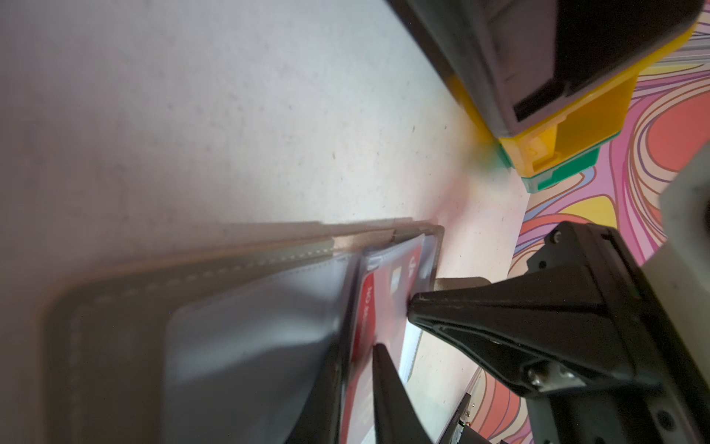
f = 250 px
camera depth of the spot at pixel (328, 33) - 6.0cm
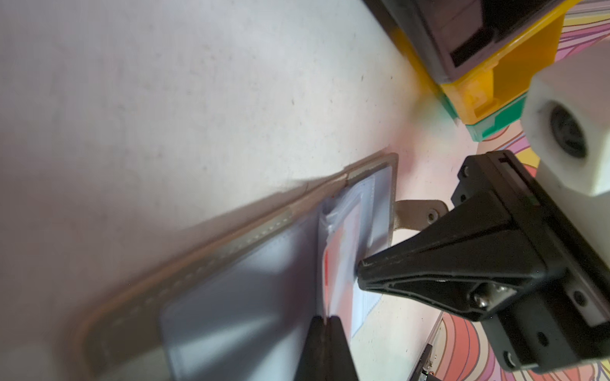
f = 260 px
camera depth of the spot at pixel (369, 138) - 13.5cm
